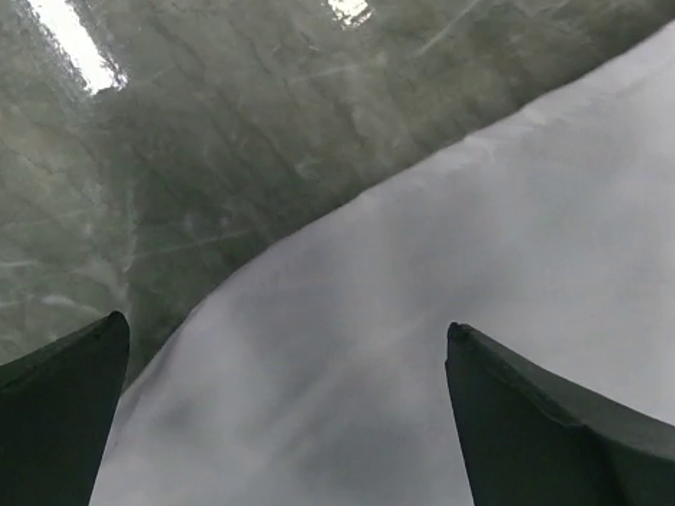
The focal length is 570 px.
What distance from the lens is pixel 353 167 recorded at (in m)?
0.151

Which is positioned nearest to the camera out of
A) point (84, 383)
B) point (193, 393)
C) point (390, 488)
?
point (84, 383)

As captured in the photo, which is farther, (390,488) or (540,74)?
(390,488)

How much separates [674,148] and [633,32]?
35 mm

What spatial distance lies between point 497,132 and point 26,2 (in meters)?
0.120

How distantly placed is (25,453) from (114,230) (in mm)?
69

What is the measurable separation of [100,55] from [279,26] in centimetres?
4.4

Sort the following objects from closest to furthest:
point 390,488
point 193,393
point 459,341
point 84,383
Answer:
1. point 84,383
2. point 459,341
3. point 193,393
4. point 390,488

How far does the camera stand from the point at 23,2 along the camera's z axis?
0.127m

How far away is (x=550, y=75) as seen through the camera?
0.149 m

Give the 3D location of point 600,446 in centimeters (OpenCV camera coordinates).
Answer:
(3.4, 2.5, 7.4)

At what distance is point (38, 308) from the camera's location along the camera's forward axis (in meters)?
0.154

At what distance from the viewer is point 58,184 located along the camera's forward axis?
143 millimetres

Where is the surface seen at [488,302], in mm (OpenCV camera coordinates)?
(45, 15, 171)

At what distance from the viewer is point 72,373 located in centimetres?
11.2

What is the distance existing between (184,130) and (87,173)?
28 mm

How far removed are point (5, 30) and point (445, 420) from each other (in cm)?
16.7

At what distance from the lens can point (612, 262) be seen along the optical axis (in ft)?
0.563

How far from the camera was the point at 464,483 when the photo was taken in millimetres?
197

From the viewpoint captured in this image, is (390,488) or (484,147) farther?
(390,488)

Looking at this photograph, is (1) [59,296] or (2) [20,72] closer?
(2) [20,72]

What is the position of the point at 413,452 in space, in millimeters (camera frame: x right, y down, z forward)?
(25, 67, 189)

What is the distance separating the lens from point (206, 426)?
6.90 inches
